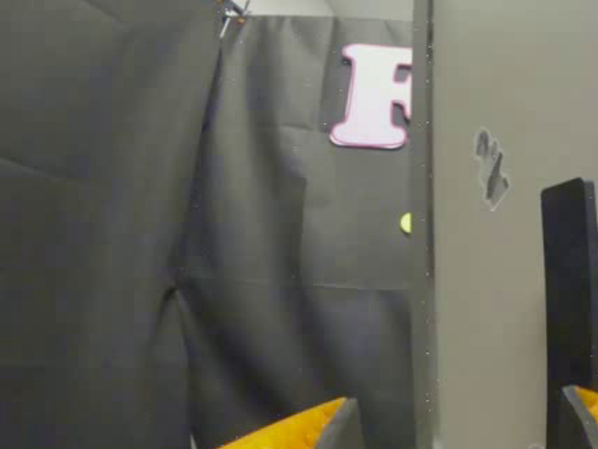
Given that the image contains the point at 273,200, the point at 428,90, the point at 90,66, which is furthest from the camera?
the point at 273,200

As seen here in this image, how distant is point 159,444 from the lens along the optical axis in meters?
0.839

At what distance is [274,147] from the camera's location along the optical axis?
1065 millimetres

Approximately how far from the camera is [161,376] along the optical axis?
88.9 centimetres

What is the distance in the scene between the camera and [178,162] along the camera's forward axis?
1024mm

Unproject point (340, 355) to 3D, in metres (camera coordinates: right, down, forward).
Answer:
(0.070, 0.308, 0.891)

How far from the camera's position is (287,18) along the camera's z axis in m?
1.202

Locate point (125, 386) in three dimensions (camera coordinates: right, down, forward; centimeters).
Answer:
(-38.1, 37.0, 81.5)

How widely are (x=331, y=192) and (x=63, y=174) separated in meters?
0.592

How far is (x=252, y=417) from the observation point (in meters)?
0.901

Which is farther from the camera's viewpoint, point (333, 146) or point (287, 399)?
point (333, 146)

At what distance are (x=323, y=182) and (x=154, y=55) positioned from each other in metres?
0.545

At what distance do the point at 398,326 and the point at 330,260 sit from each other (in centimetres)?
21.4

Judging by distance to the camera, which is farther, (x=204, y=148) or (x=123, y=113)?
(x=204, y=148)

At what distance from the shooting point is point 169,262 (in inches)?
38.37

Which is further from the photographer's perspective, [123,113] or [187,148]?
[187,148]

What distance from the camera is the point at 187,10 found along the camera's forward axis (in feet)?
3.529

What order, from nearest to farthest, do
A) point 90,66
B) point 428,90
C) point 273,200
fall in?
point 428,90 → point 90,66 → point 273,200

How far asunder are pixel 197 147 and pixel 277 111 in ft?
0.740

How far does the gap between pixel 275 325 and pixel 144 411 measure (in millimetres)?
375

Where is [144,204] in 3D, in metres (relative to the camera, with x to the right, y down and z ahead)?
(-0.342, -0.038, 0.941)

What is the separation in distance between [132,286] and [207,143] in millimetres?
429

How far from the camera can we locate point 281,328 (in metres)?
0.931
